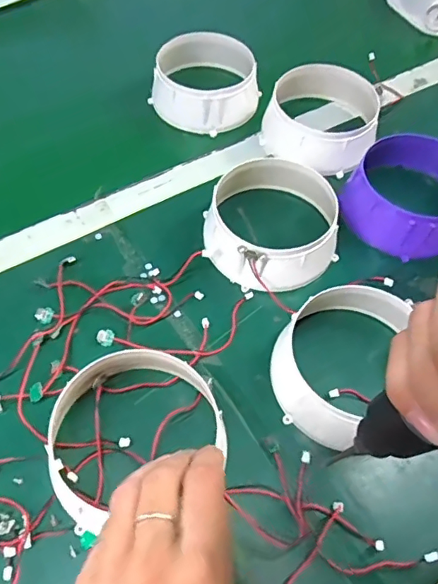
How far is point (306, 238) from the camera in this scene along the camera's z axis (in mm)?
510

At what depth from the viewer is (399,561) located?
34.5 cm

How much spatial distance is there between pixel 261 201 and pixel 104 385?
0.820 ft

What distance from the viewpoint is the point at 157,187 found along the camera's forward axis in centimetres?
53.1

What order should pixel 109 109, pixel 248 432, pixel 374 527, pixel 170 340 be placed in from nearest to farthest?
pixel 374 527
pixel 248 432
pixel 170 340
pixel 109 109

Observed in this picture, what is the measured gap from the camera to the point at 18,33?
743 millimetres

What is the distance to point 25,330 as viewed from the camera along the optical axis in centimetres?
43.4

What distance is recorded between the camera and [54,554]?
13.49 inches

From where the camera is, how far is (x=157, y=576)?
22.0cm

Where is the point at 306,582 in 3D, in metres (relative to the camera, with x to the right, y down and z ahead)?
(0.060, 0.200, 0.351)

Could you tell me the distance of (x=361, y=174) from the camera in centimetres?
49.3

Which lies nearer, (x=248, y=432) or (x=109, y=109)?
(x=248, y=432)

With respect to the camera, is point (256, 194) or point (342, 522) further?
point (256, 194)

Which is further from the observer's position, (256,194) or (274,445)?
(256,194)

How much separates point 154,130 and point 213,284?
242 millimetres

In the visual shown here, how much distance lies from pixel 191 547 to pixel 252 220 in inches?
13.69

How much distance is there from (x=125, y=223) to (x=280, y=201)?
16.1 cm

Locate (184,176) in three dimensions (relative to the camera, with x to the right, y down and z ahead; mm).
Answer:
(-36, -122, 540)

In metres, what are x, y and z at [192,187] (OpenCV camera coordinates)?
(-0.027, -0.108, 0.532)

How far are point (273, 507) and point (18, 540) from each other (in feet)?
0.57

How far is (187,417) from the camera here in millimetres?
395

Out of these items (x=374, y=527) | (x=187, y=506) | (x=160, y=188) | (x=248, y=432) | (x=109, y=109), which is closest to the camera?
(x=187, y=506)

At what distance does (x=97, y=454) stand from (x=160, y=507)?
14.5cm
